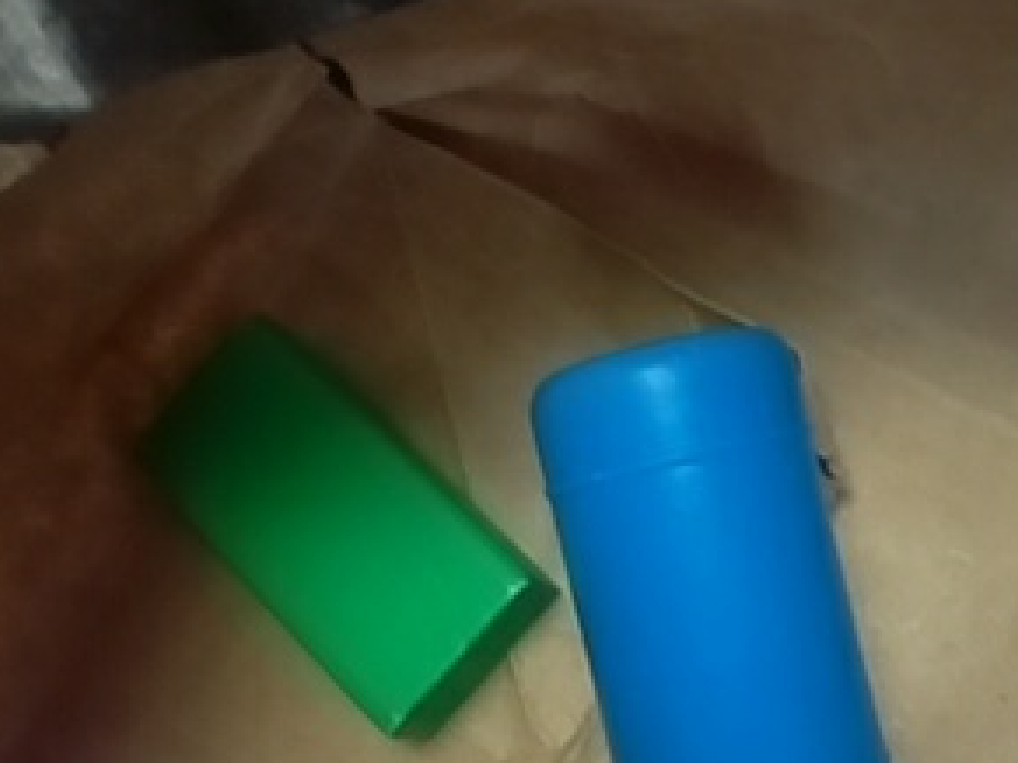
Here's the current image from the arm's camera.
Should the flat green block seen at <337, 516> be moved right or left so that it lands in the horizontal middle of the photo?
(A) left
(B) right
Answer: (B)
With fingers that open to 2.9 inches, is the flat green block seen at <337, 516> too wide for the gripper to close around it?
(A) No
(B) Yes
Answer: (A)
